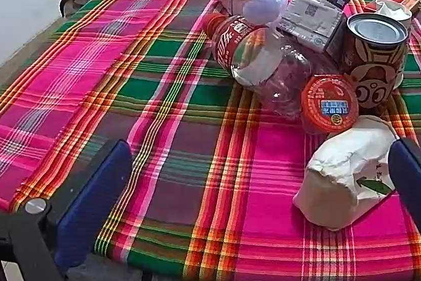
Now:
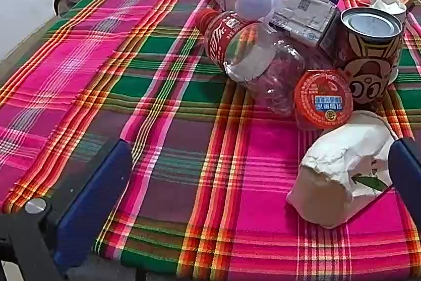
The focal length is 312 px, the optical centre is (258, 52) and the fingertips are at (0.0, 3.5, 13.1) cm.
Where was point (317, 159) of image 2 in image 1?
[323, 162]
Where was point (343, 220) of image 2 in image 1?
[348, 222]
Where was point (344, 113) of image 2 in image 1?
[350, 117]
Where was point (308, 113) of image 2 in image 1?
[315, 117]
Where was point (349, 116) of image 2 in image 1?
[354, 120]
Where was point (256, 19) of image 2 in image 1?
[264, 24]
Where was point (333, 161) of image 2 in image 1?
[338, 164]
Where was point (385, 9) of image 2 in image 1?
[390, 15]
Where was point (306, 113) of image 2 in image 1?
[313, 117]
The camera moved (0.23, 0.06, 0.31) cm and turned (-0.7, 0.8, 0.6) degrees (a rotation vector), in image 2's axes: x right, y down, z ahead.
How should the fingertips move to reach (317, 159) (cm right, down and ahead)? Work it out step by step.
Match in image 1: (323, 162)
Lens distortion: small
With the camera's turn undone = (323, 162) rotated by (0.7, -0.8, -0.6) degrees = (319, 157)
Disparity in x = 319 − 317 = 2 px, too small to triangulate
Estimated depth ≈ 17.0 cm
Right of the camera ≈ 3.4 cm
Down from the camera ≈ 6.1 cm
Offset = (right, down, depth) − fingertips = (3.4, 6.1, 17.0) − (0.0, 3.5, 13.1) = (3.4, 2.6, 3.9) cm
Would the fingertips close on that exact spot? no
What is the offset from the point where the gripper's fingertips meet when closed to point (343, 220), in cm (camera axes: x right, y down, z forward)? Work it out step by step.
Match in image 1: (348, 222)
Lens distortion: too large to triangulate
Estimated depth ≈ 16.3 cm
Right of the camera ≈ 5.1 cm
Down from the camera ≈ 10.1 cm
Offset = (right, down, depth) − fingertips = (5.1, 10.1, 16.3) − (0.0, 3.5, 13.1) = (5.1, 6.6, 3.2) cm
Would the fingertips close on that exact spot? no
